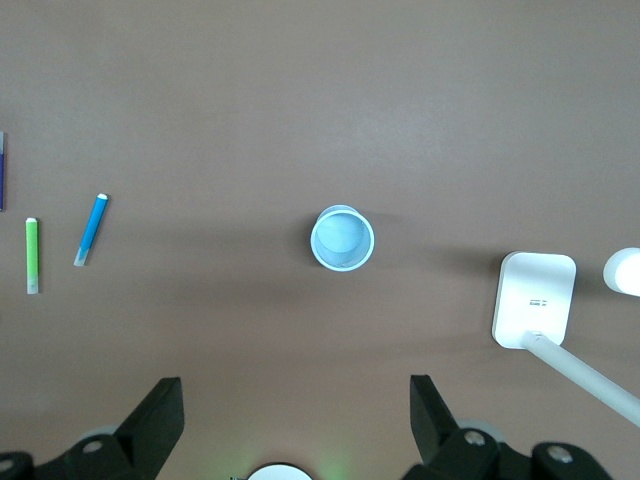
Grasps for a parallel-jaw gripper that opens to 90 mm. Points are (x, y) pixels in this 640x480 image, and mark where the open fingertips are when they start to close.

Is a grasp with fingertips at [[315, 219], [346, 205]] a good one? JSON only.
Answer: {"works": false, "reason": "too_narrow"}

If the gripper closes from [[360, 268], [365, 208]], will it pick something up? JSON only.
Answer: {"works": true}

